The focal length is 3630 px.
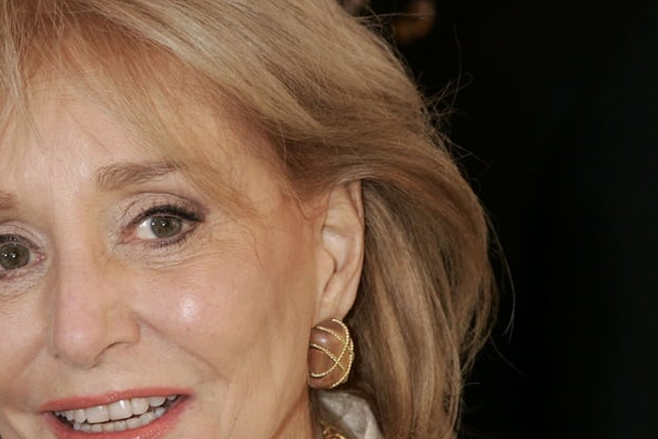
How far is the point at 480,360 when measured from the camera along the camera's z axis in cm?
491

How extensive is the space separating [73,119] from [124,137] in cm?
5

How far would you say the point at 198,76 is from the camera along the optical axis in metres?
3.39

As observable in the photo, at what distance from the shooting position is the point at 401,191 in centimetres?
377

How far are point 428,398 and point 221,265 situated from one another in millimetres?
464

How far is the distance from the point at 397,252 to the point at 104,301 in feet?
1.86

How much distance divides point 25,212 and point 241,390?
0.88 feet

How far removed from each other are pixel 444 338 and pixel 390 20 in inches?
42.9

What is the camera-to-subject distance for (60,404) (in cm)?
344

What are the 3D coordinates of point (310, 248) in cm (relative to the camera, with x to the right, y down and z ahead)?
(-2, 3, 364)

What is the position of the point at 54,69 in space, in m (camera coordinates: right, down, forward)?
(-0.26, -0.14, 3.40)

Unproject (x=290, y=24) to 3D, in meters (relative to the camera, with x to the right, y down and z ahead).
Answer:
(-0.04, -0.19, 3.46)

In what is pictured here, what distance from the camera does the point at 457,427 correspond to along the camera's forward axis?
4371 mm

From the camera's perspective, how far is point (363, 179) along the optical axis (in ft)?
12.3

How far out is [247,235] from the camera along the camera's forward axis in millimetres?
3453

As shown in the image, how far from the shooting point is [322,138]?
11.5ft

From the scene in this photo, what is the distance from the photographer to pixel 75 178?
10.9 feet

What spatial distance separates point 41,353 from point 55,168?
0.70 ft
